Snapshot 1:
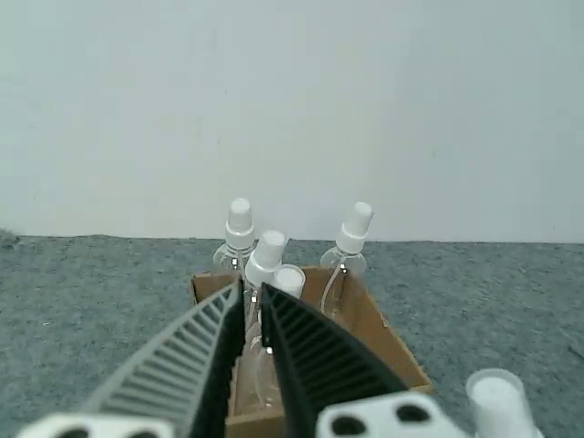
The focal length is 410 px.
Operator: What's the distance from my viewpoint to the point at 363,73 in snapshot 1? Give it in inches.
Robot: The point at 363,73 in snapshot 1 is at a depth of 20 inches.
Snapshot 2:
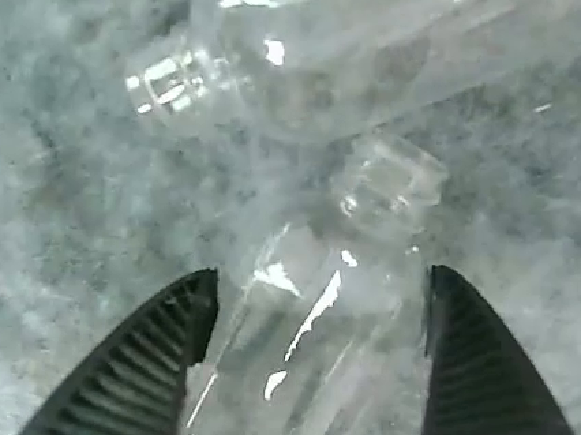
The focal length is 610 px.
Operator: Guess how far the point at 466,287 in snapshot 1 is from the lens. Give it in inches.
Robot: The image puts the point at 466,287 in snapshot 1 at a depth of 20 inches.
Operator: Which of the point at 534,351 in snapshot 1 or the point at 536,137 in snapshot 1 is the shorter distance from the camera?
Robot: In the comparison between the point at 534,351 in snapshot 1 and the point at 536,137 in snapshot 1, the closer to the camera is the point at 534,351 in snapshot 1.
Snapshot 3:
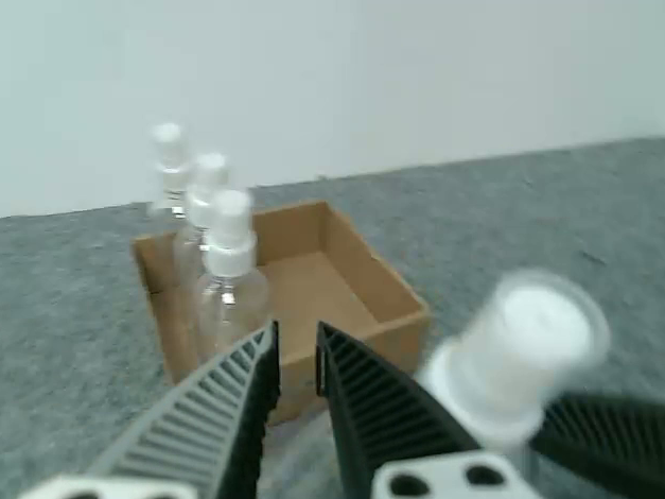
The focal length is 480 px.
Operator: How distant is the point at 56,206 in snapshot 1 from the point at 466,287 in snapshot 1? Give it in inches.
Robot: The segment joining the point at 466,287 in snapshot 1 and the point at 56,206 in snapshot 1 has a length of 20 inches.
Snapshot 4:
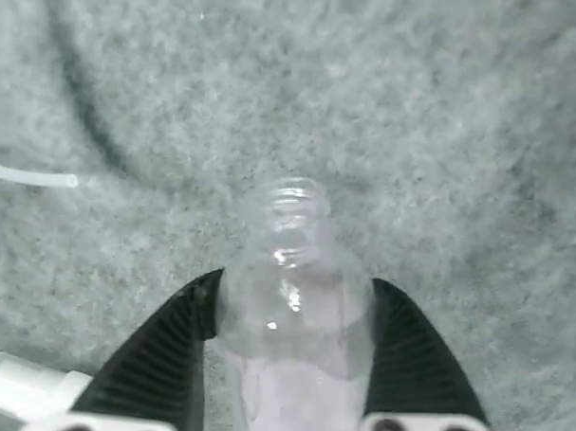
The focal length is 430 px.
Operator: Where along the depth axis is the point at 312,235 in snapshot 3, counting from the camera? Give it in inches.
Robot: The point at 312,235 in snapshot 3 appears at a camera distance of 19 inches.
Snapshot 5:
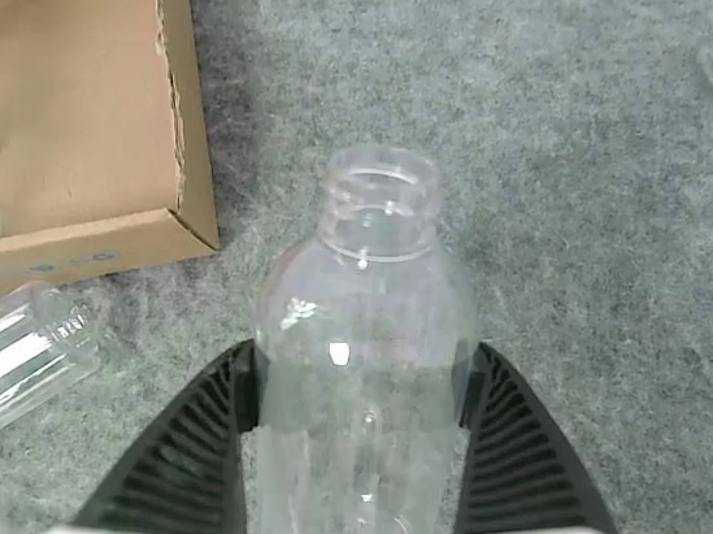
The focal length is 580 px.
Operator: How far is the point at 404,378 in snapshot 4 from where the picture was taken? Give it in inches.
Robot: The scene depth at the point at 404,378 in snapshot 4 is 4 inches.
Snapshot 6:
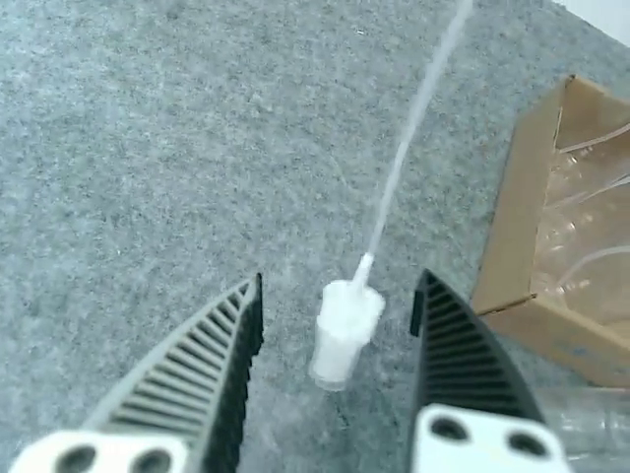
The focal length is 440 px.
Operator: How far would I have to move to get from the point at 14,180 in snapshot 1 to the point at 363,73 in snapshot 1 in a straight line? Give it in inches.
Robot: The actual distance between the point at 14,180 in snapshot 1 and the point at 363,73 in snapshot 1 is close to 17 inches.
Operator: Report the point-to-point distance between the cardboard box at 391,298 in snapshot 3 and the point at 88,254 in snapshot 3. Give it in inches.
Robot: A straight line from the cardboard box at 391,298 in snapshot 3 to the point at 88,254 in snapshot 3 would be 11 inches long.
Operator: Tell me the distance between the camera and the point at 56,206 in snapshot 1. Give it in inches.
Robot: The image puts the point at 56,206 in snapshot 1 at a depth of 21 inches.
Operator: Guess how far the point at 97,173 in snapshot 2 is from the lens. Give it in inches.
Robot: The distance from the camera to the point at 97,173 in snapshot 2 is 6 inches.
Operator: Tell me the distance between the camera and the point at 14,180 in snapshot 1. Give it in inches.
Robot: The camera is separated from the point at 14,180 in snapshot 1 by 20 inches.
